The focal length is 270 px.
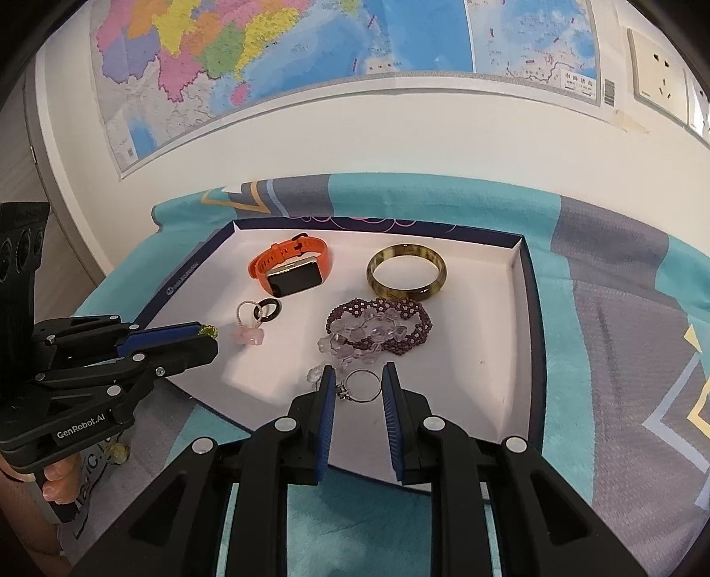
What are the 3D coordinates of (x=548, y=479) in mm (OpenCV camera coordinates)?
(51, 46, 48)

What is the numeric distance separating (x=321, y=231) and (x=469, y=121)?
6.85 inches

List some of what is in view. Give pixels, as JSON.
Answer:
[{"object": "silver ring", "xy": [360, 385]}]

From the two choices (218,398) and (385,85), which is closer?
(218,398)

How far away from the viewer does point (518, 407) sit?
0.116 meters

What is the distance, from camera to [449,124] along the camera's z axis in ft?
0.661

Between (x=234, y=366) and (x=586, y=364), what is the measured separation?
22.7 cm

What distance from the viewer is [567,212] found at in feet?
0.631

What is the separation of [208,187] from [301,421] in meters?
0.414

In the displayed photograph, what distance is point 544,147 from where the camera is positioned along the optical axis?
175 millimetres

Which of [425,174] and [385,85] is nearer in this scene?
[385,85]

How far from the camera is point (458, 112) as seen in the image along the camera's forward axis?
190 mm

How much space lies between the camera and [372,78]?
0.191m

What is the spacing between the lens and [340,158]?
0.869 ft

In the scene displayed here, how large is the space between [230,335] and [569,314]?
0.800 ft

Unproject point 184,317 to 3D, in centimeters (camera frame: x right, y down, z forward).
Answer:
(-14.9, 1.0, 20.1)

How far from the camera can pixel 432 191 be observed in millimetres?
238

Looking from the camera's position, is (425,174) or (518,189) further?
(425,174)
